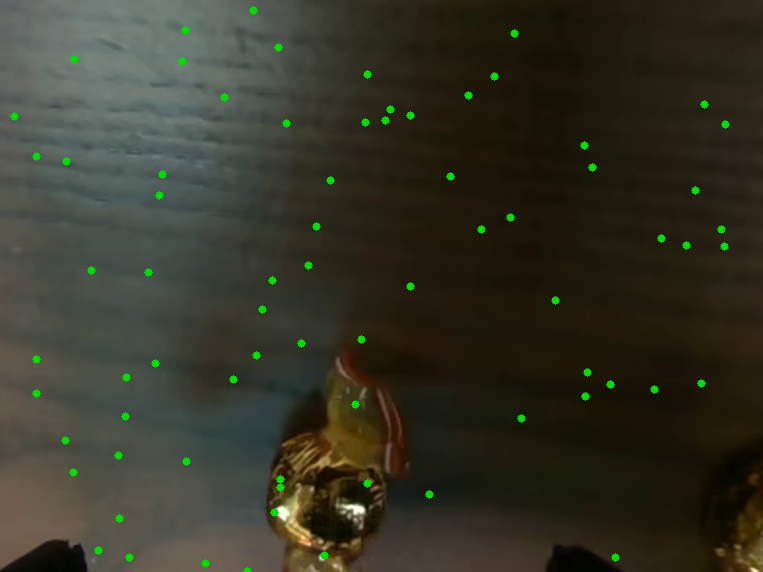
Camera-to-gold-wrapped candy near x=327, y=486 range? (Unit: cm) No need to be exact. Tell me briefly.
Looks like 11 cm.
